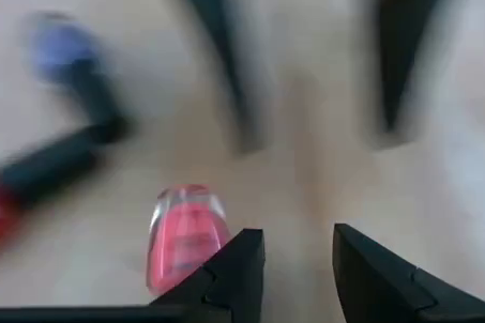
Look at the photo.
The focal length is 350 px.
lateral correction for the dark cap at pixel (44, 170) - Left.
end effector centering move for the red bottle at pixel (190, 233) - 3 centimetres to the left, 0 centimetres up.
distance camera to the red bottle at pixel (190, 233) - 11 centimetres.
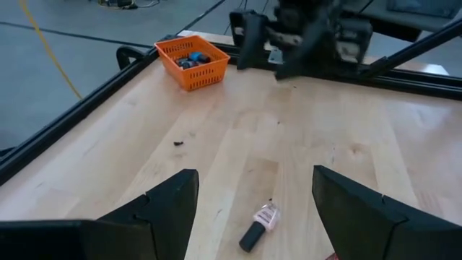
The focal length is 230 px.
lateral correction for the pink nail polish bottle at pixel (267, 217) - Right.
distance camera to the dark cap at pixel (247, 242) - 25 centimetres.
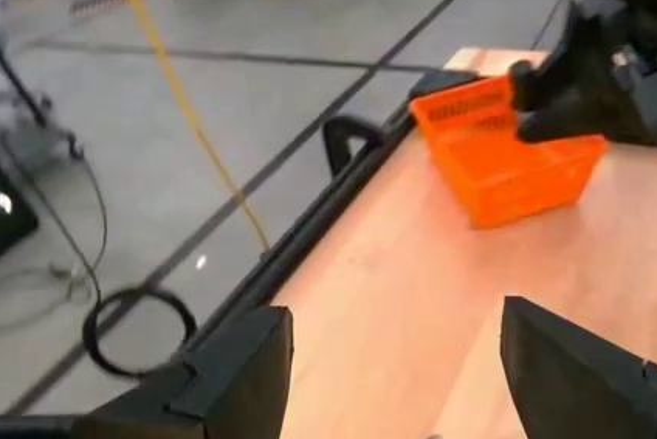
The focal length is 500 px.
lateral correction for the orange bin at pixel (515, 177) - Right.
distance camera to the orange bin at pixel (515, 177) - 37 centimetres.
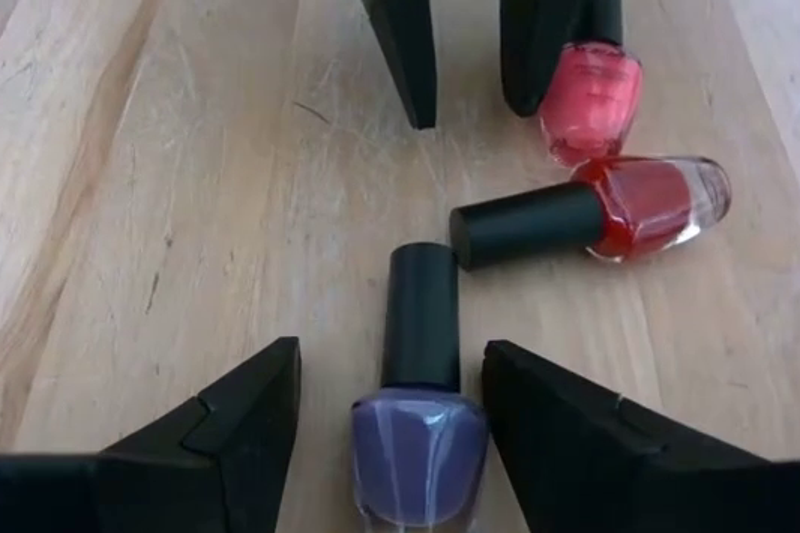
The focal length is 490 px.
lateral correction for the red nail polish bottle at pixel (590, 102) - Right.
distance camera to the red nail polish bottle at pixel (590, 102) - 12 centimetres.
